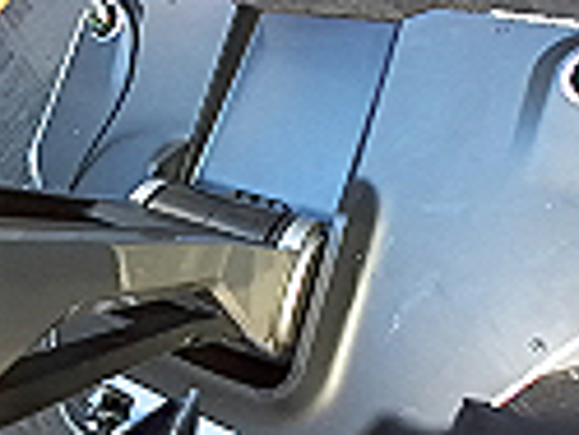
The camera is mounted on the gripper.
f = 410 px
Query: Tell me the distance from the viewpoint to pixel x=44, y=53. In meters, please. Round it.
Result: I'd say 0.89 meters.
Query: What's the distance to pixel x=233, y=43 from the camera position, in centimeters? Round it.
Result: 49 centimeters or so.
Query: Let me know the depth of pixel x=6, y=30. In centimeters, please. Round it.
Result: Looks like 92 centimeters.
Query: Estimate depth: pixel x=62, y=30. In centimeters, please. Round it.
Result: Its depth is about 87 centimeters.
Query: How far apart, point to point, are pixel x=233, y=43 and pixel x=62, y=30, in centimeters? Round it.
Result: They're about 63 centimeters apart.
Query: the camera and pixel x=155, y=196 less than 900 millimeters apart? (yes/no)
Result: Yes
